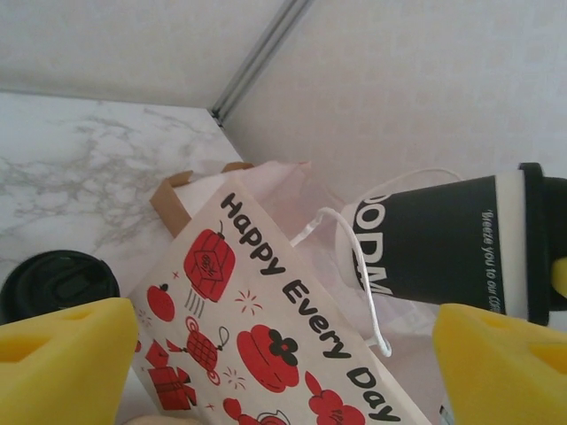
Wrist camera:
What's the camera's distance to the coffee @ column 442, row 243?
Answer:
I'd say 18.4 cm.
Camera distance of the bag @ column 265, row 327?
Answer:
Roughly 25.8 cm from the viewpoint.
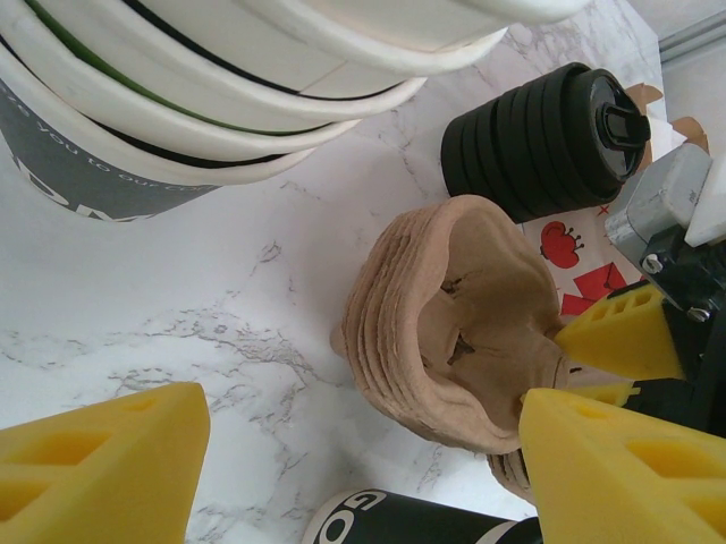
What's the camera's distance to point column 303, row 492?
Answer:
I'd say 21.4 cm.
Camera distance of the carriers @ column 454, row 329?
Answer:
Roughly 24.1 cm from the viewpoint.
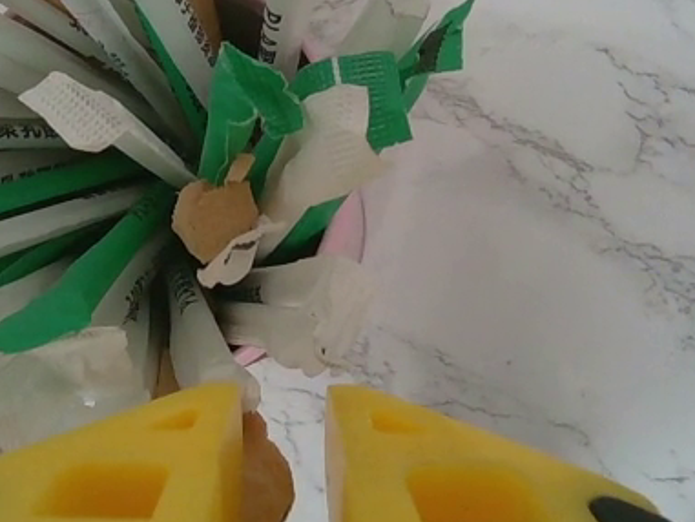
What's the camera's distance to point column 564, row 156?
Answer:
I'd say 31.5 cm.
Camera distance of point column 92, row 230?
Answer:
Roughly 17.4 cm from the viewpoint.
